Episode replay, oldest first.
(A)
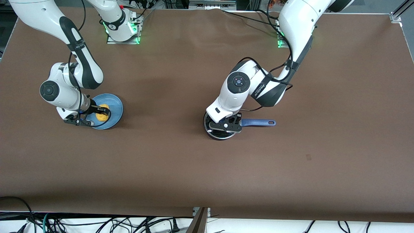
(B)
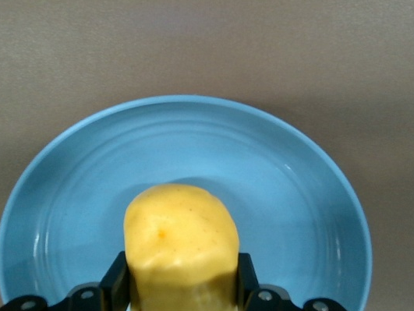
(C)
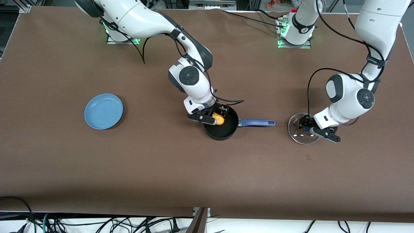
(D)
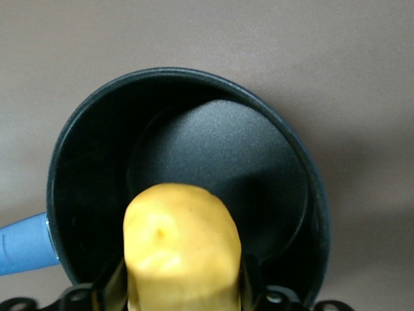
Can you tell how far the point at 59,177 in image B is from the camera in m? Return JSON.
{"answer_m": 0.158}
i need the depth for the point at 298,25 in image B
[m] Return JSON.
{"answer_m": 0.152}
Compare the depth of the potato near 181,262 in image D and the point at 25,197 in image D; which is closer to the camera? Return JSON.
{"answer": "potato near 181,262 in image D"}
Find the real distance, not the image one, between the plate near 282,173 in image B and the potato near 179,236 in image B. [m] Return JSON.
{"answer_m": 0.066}
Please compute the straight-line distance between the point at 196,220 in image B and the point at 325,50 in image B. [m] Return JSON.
{"answer_m": 0.107}
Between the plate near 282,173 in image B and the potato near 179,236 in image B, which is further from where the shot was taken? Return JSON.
{"answer": "plate"}
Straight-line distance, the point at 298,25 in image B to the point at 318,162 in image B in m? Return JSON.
{"answer_m": 0.069}
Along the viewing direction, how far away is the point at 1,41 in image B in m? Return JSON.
{"answer_m": 0.152}
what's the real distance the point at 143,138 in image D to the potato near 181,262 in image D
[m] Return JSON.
{"answer_m": 0.130}
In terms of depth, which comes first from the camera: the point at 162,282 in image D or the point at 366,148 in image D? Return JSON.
{"answer": "point at 162,282 in image D"}
